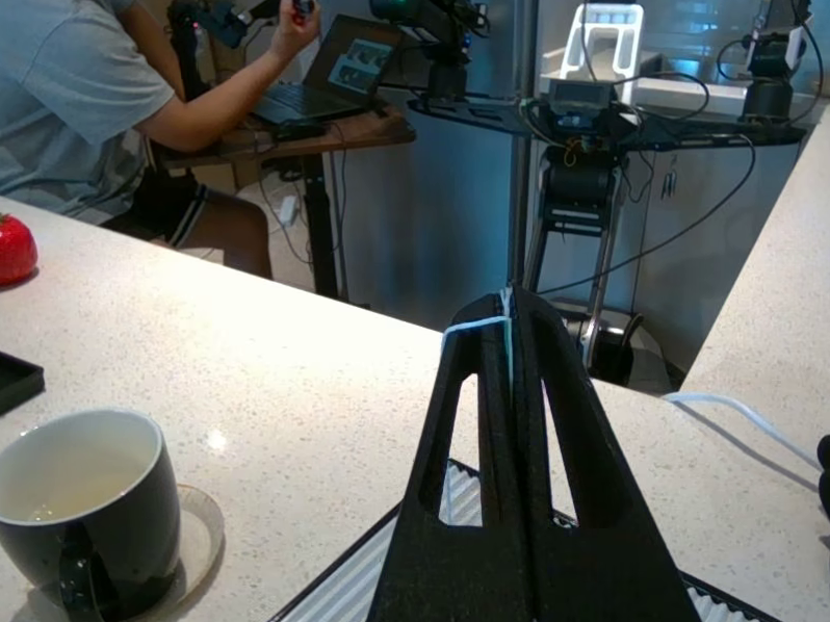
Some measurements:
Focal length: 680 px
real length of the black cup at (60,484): 12.0 cm.
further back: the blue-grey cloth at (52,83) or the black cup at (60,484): The blue-grey cloth.
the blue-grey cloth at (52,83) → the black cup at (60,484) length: 104.8 cm.
